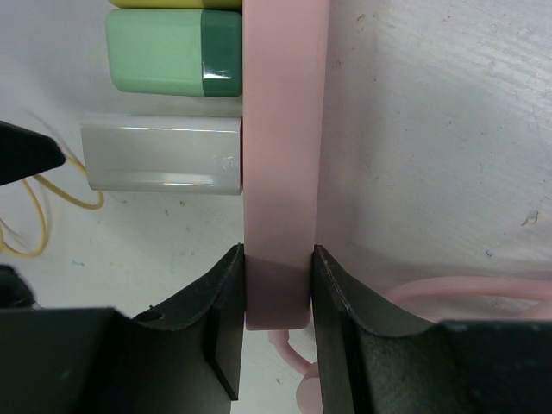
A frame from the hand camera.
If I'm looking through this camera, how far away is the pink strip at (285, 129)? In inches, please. ~4.4 in.
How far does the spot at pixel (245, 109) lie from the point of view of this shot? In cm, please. ~10.9 cm.
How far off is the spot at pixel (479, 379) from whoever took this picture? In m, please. ~0.030 m.
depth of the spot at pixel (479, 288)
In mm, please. ~139 mm.
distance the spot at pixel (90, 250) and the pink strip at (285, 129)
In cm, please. ~21.3 cm.
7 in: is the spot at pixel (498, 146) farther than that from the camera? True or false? False.
